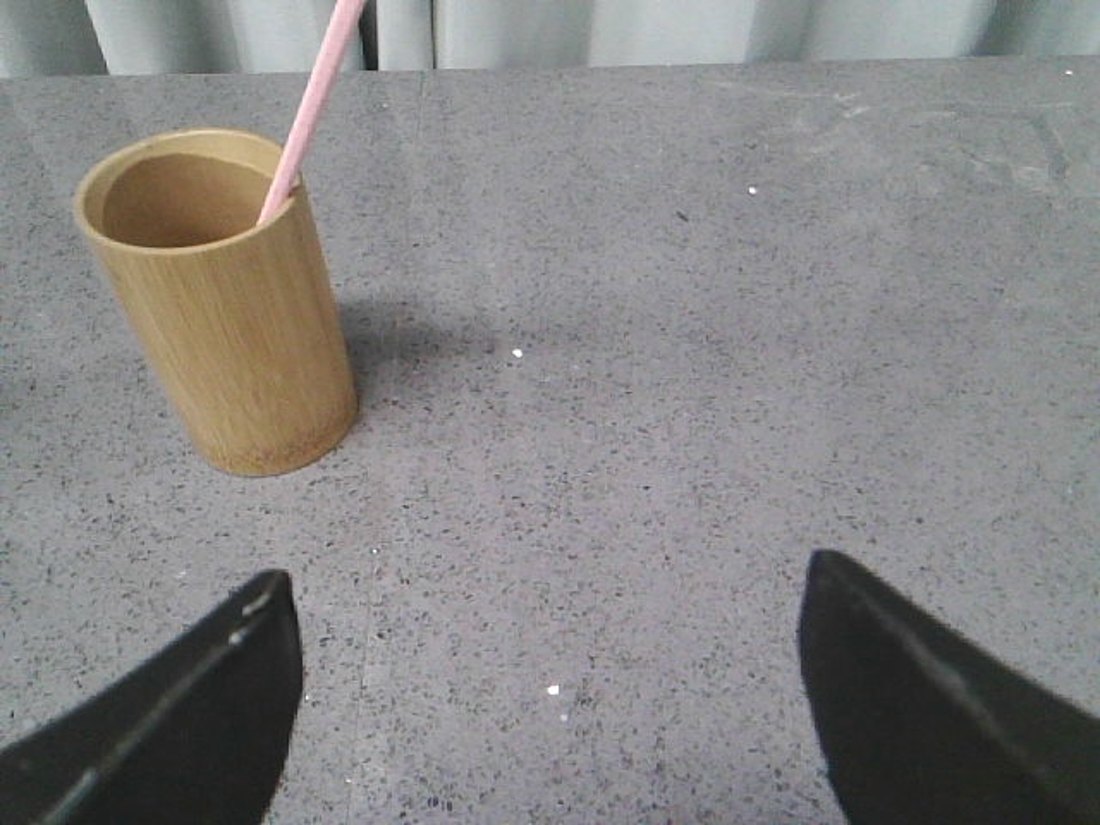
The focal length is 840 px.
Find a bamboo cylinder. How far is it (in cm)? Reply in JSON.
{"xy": [227, 301], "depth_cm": 30.5}
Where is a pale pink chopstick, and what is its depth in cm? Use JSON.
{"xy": [334, 42], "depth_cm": 26.4}
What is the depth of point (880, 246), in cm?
49.9
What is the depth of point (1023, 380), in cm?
42.7
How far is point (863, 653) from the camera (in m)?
0.094
